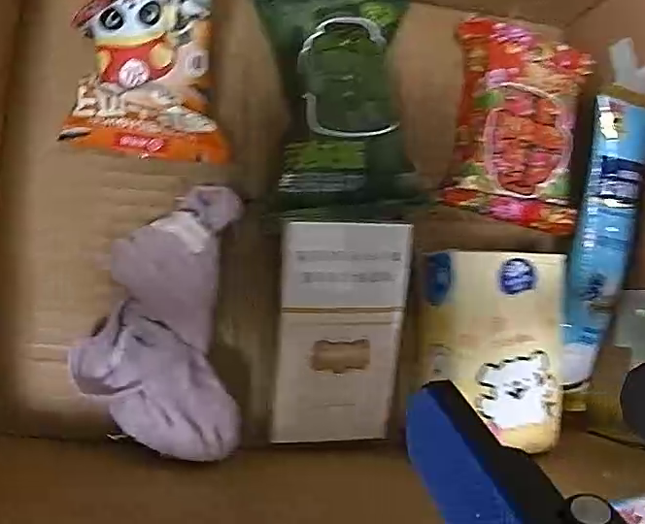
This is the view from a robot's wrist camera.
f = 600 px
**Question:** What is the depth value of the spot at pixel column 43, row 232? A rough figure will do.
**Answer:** about 26cm

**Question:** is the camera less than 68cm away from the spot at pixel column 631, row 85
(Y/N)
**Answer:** Y

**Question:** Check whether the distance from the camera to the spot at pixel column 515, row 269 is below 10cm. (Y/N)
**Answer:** N

